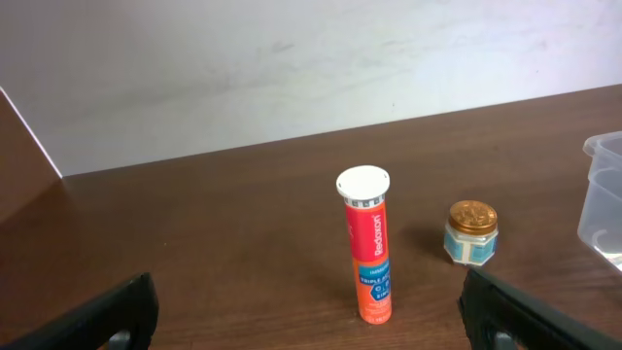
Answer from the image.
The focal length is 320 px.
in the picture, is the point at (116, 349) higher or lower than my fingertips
lower
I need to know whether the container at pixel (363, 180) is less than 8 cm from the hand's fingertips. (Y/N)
N
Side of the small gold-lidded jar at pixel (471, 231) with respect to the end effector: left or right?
right
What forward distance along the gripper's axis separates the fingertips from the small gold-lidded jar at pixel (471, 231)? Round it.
6 in
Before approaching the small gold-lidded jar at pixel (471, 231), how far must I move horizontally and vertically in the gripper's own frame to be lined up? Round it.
right by 5 in, then down by 4 in
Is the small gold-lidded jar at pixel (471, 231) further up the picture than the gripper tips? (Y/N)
Y
